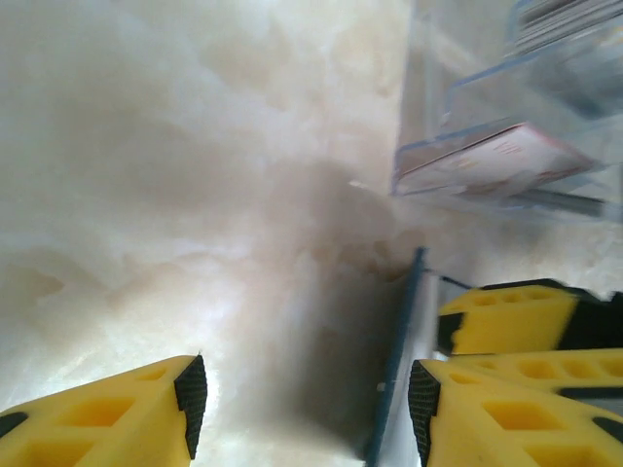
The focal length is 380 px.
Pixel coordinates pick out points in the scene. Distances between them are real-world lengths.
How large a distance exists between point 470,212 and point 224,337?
16.0 cm

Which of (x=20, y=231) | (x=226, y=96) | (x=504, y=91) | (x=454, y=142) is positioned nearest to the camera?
(x=20, y=231)

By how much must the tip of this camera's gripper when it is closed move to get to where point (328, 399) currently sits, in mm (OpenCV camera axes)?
(10, 38, 77)

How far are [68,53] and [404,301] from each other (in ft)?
0.552

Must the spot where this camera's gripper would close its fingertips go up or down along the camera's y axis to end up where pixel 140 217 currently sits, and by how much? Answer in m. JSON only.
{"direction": "up", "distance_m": 0.040}

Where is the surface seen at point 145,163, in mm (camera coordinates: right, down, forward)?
(-47, -21, 112)

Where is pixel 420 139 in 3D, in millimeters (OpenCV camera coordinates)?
(56, -47, 186)

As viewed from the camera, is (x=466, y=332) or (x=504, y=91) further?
(x=504, y=91)

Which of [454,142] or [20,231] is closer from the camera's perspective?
[20,231]

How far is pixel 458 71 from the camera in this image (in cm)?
19.8

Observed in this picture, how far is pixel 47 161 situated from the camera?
97 millimetres

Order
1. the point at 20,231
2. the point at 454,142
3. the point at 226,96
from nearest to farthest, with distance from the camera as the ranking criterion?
the point at 20,231, the point at 226,96, the point at 454,142

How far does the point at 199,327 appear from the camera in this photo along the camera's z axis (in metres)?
0.129

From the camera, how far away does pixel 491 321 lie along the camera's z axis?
0.166m

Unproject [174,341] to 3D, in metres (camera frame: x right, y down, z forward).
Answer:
(-0.042, 0.034, 0.124)

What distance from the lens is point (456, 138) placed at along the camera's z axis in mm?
153

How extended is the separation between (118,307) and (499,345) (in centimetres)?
15.4

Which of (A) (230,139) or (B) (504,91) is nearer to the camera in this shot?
(A) (230,139)

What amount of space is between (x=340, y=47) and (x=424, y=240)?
10.3cm

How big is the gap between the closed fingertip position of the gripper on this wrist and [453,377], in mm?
34

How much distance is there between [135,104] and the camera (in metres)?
0.108

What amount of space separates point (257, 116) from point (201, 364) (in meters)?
0.083

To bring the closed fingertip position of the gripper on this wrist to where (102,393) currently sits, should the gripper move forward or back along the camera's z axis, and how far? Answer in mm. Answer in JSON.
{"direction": "back", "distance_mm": 23}

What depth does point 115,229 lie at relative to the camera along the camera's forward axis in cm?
10.9

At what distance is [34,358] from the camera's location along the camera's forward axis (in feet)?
0.331

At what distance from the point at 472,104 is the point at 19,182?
0.209 metres

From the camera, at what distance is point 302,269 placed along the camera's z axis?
152 mm
